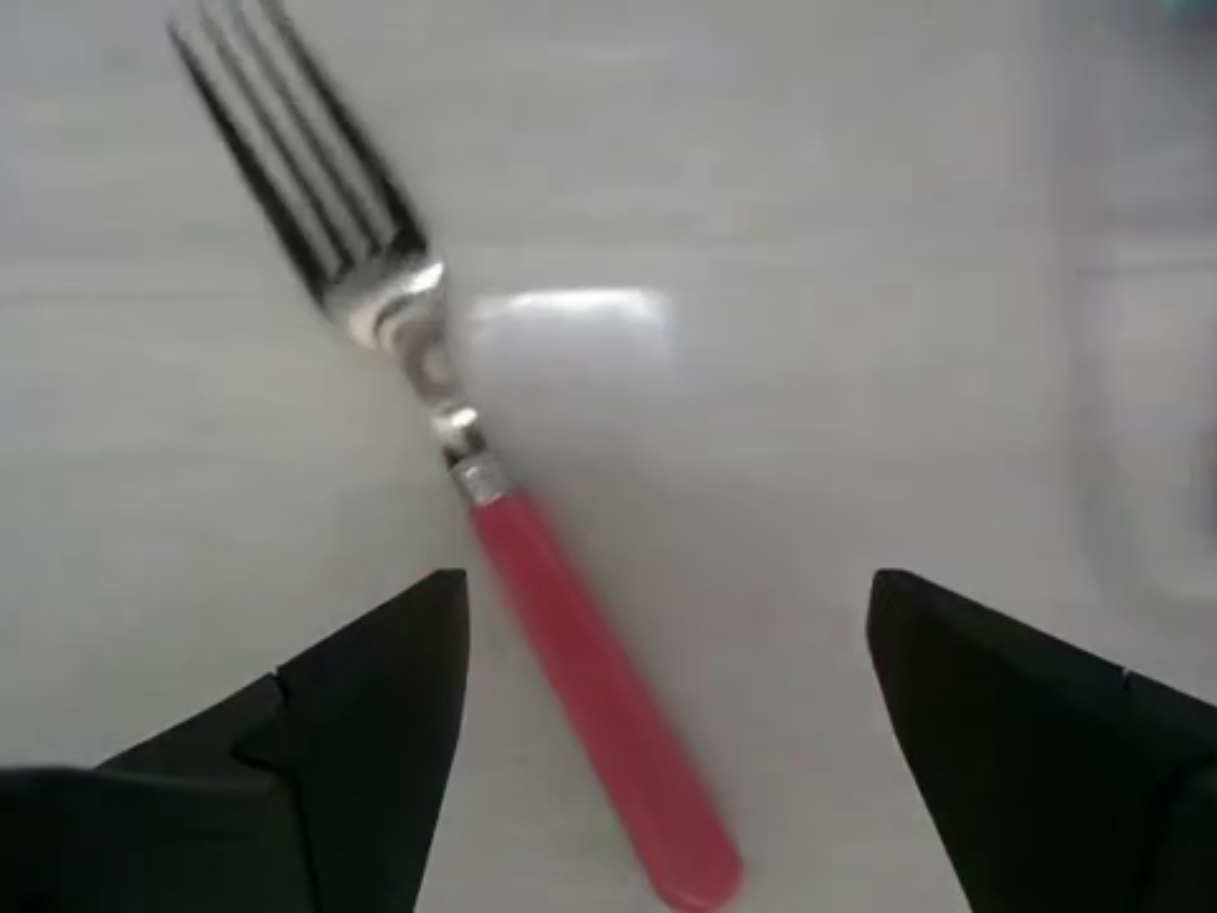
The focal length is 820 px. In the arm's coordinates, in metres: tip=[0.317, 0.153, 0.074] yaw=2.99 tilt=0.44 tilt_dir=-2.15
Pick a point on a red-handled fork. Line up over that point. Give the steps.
Red-handled fork: at (541, 531)
Where the gripper would land: (574, 567)
Offset right in the picture ~ -0.008 m
Offset up in the picture ~ 0.009 m
Picture right, in the arm's axes = (cos(yaw), sin(yaw)) = (cos(2.99), sin(2.99)) = (-0.989, 0.151)
Picture up, in the arm's axes = (-sin(yaw), cos(yaw)) = (-0.151, -0.989)
Move = offset right * picture right + offset up * picture up = -0.008 * (-0.989, 0.151) + 0.009 * (-0.151, -0.989) = (0.007, -0.010) m
Goal = tip + move = (0.317, 0.153) + (0.007, -0.010) = (0.324, 0.143) m
Length of the move = sqrt(0.007**2 + (-0.010)**2) = 0.012 m
Lined up to begin with (within 0.02 m)? 0.012 < 0.02, so yes
